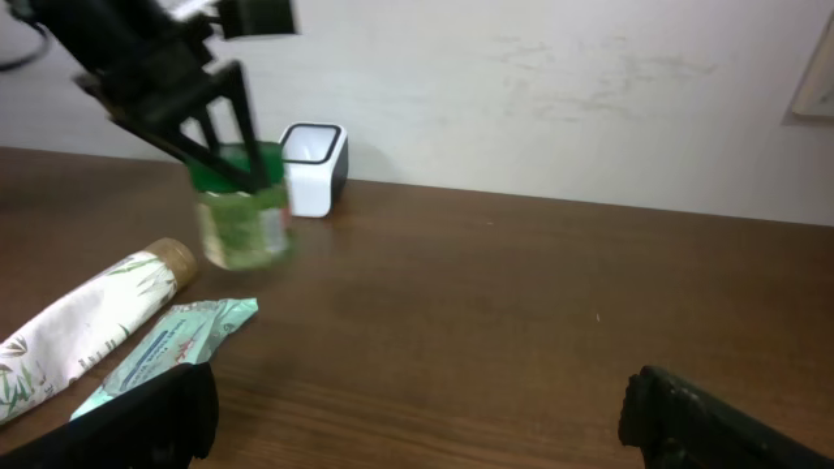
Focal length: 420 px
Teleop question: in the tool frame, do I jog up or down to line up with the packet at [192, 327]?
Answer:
down
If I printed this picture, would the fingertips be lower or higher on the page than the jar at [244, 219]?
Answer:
lower
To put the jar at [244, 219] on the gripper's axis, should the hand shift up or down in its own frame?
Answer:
down
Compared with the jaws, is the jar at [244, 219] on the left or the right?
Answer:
left
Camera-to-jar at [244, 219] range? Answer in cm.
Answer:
29.5
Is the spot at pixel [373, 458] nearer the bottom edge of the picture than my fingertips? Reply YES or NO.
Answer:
YES
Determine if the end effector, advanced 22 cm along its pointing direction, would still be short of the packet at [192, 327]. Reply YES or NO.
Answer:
NO
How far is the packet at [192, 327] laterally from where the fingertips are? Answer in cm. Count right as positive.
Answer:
-16.0
